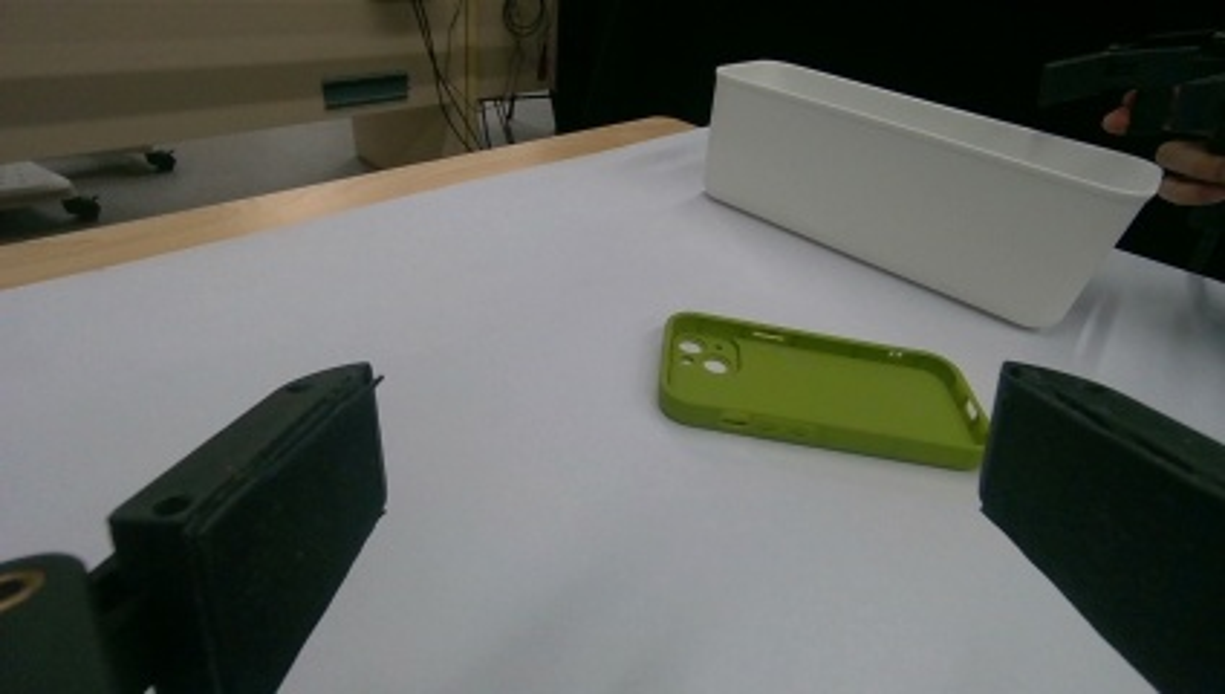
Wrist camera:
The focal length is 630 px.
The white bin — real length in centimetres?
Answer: 25.7
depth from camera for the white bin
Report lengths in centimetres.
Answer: 36.8
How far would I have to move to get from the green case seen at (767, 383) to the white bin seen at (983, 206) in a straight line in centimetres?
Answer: 18.5
